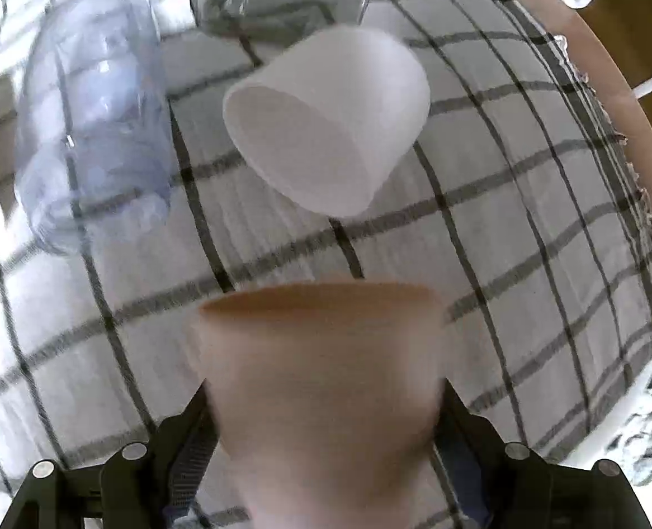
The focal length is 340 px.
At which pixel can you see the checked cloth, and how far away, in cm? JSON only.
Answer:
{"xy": [496, 168], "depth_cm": 18.0}

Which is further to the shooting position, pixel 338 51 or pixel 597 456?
pixel 597 456

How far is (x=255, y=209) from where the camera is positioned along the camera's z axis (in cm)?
15.1

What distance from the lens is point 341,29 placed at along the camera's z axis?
113 mm

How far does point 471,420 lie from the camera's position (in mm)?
83

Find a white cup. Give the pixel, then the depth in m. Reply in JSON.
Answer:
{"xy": [330, 116], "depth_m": 0.093}

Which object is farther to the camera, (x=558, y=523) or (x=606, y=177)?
(x=606, y=177)

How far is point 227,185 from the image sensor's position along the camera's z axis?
15.1 cm

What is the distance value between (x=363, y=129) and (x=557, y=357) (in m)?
0.17

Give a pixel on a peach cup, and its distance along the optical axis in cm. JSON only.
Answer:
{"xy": [323, 418], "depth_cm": 8.1}

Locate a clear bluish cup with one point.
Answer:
[95,123]

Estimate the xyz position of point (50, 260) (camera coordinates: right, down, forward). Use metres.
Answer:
(-0.135, -0.006, 0.129)

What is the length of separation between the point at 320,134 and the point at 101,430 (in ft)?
0.52

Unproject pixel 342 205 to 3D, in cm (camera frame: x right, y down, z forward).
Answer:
(0.6, -2.3, 13.3)

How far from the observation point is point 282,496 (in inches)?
3.38

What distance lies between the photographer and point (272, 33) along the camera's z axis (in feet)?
0.56

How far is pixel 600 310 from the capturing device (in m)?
0.18

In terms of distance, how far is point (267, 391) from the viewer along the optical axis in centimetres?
8.4

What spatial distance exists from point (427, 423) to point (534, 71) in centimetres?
27.6

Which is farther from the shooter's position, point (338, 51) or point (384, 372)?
point (338, 51)

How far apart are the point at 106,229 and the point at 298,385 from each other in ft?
0.39
